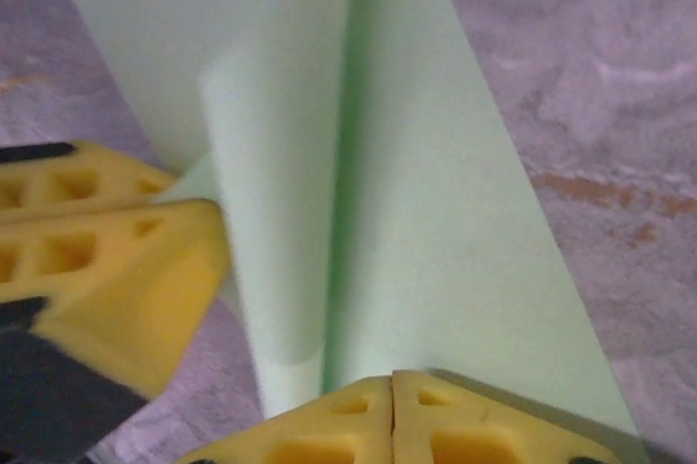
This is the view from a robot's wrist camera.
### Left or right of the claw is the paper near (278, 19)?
left

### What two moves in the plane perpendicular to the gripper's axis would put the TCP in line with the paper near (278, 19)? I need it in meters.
left: 0.017, then up: 0.060

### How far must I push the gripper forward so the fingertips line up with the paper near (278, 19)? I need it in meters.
0.016

